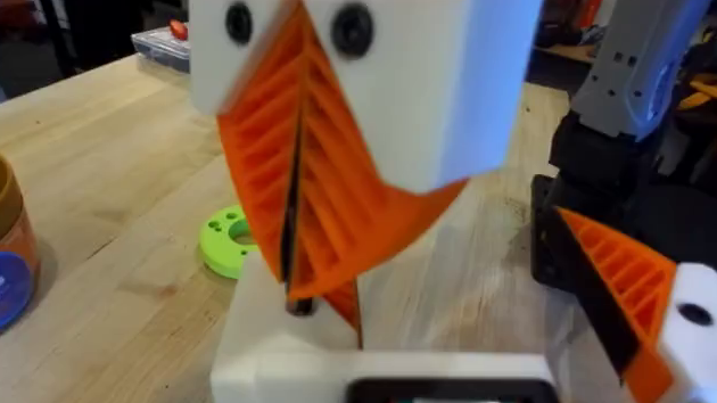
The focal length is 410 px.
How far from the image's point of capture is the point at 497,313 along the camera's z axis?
1.204 feet

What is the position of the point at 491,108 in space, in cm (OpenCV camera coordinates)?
(2.9, -2.0, 9.2)

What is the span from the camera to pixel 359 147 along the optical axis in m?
0.109

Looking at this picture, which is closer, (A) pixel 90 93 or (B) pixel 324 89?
(B) pixel 324 89

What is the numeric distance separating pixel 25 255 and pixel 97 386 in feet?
0.361

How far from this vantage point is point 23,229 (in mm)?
292

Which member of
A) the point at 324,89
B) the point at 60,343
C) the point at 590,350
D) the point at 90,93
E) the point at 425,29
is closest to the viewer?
the point at 425,29

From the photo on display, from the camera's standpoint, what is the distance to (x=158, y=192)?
442mm

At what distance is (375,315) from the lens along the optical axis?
0.348 metres

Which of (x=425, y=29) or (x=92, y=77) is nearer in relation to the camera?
(x=425, y=29)

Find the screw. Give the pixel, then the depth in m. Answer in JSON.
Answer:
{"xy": [297, 304], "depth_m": 0.137}

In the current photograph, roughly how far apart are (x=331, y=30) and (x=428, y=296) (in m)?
0.310

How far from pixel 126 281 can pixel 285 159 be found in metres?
0.284

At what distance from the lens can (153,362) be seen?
29.2cm

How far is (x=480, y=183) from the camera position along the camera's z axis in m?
0.534

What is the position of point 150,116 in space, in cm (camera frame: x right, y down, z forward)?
(-28.6, -11.7, 56.9)

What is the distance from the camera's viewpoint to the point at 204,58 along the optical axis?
14.0 centimetres

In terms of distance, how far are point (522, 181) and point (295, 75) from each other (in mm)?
491
